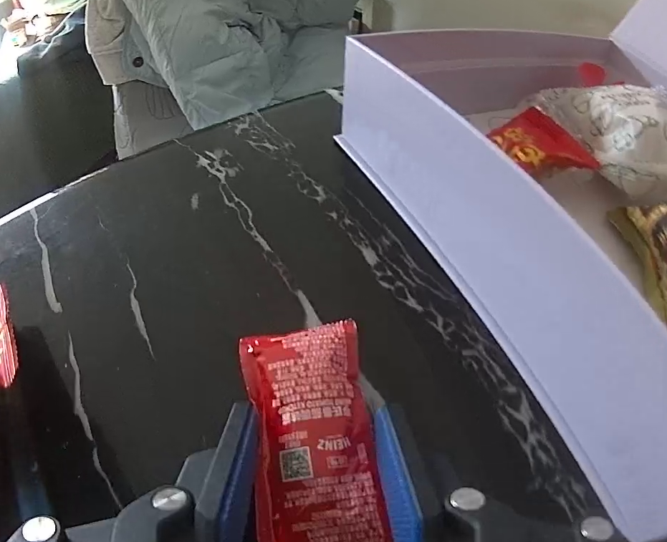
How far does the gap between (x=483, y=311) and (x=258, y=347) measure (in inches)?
3.16

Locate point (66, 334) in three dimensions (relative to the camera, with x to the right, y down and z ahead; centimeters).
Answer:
(-10.2, 2.3, 14.5)

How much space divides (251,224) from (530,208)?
0.112 metres

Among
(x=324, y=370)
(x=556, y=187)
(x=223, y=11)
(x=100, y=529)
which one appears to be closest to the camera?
(x=100, y=529)

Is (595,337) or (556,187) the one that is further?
(556,187)

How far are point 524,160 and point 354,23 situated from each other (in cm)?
76.1

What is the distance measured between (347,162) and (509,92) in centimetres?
12.0

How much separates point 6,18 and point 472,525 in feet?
8.203

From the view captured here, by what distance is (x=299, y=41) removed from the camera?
0.716 metres

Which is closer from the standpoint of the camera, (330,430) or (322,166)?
(330,430)

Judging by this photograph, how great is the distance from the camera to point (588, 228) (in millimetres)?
188

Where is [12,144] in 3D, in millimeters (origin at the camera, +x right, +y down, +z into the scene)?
(-661, -279, 712)

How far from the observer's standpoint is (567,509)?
109 millimetres

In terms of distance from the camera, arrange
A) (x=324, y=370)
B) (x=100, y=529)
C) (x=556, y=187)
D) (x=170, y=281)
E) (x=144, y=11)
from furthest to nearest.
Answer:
(x=144, y=11), (x=556, y=187), (x=170, y=281), (x=324, y=370), (x=100, y=529)

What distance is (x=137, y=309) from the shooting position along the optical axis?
0.153 m

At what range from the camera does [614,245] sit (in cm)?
18.0

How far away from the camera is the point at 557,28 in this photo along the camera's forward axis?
1.536 feet

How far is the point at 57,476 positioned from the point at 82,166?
918 millimetres

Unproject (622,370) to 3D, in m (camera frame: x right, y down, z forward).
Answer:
(0.078, 0.025, 0.097)

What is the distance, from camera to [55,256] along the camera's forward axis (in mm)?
170

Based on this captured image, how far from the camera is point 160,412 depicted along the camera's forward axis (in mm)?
128

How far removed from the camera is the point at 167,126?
641 mm

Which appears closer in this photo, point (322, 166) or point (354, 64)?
point (354, 64)
